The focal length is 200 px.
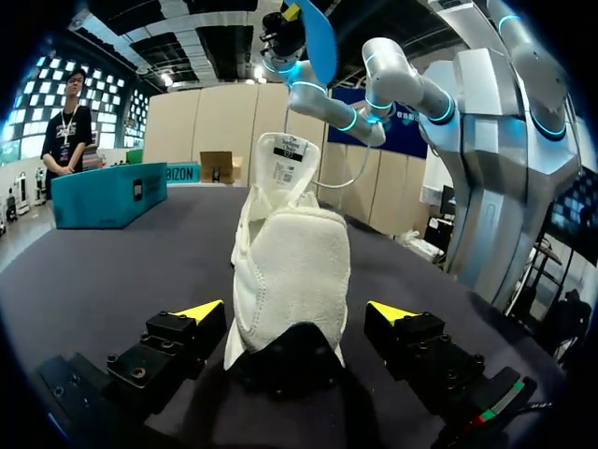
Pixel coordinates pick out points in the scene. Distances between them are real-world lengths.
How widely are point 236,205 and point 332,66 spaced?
1.604 feet

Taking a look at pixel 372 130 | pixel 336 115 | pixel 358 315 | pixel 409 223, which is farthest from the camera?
pixel 409 223

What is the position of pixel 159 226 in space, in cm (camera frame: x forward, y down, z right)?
(36.0, -0.5, -30.4)

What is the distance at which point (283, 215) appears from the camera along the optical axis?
0.08 m

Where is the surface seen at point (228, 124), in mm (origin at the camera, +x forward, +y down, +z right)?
(2011, -1238, -816)

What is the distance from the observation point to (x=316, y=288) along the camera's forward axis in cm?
8.0

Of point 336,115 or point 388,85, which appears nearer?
point 388,85

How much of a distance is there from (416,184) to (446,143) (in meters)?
2.37

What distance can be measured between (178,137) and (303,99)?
2.27 meters

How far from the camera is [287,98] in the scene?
1.90 m

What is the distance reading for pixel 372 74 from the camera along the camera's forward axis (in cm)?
34.2

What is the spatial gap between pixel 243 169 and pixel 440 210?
2506 millimetres

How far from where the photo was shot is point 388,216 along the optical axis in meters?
2.57

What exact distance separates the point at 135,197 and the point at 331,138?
6.109 feet

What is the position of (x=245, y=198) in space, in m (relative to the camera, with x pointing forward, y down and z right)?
(0.725, -0.115, -0.197)

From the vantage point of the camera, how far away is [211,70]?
13.889 feet

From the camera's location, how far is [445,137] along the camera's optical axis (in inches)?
17.47

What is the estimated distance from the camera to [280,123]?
6.611ft

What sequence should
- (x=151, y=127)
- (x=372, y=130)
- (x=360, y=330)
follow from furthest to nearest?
1. (x=151, y=127)
2. (x=372, y=130)
3. (x=360, y=330)

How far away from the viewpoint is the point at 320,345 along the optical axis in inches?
3.07

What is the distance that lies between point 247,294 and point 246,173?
2312mm

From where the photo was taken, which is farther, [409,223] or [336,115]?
[409,223]

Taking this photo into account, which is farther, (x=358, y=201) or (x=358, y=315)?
(x=358, y=201)
